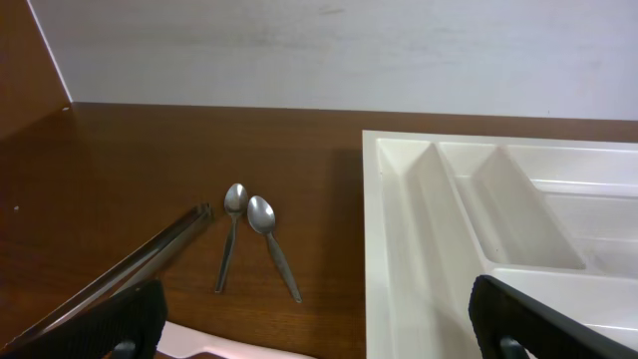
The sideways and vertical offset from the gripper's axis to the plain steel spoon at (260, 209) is 0.064 m to the left and 0.109 m down.
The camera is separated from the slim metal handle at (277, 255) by 0.322 m.
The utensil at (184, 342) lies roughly 0.203 m from the fingertips.
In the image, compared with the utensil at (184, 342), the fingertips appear higher.
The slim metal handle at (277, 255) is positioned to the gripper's left.
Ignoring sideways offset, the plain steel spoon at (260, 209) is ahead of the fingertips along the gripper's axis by 0.227 m.
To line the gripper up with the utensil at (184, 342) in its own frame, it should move 0.103 m to the left and 0.147 m down.
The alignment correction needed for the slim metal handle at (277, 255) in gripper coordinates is 0.042 m to the left and 0.137 m down.
